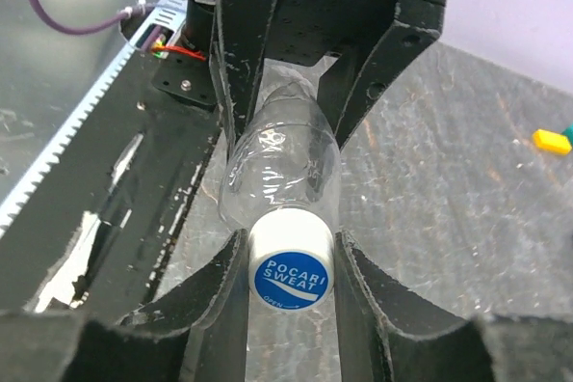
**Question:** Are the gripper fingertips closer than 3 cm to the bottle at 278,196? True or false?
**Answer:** True.

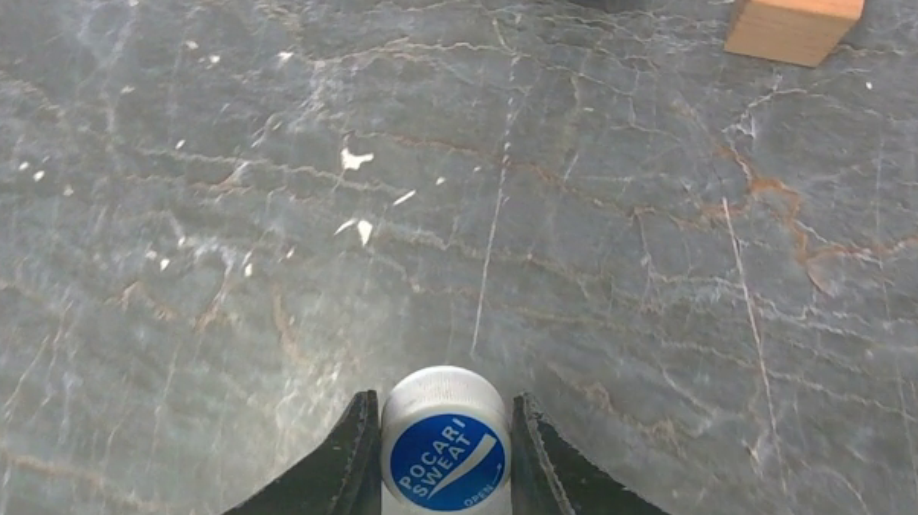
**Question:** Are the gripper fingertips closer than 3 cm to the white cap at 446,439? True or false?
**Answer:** True.

